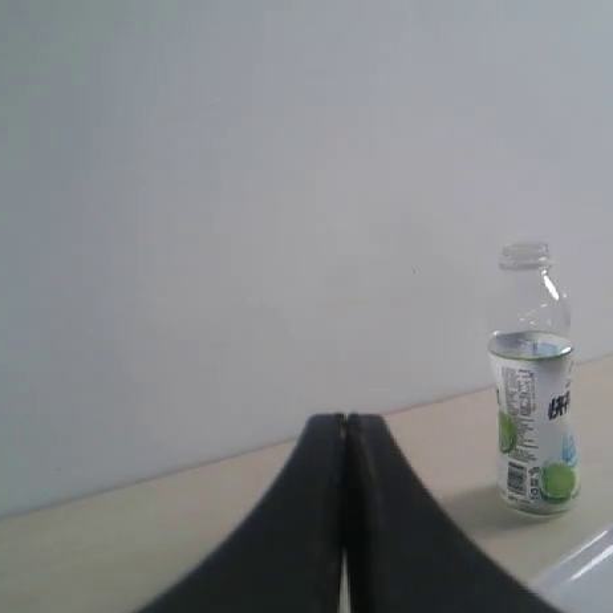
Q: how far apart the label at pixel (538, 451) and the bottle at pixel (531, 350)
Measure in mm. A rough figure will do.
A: 89 mm
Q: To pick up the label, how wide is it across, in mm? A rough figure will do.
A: 58 mm
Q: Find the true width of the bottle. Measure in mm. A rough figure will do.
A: 59 mm
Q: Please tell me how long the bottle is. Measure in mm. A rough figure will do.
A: 226 mm
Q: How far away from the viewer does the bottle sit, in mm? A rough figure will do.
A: 516 mm
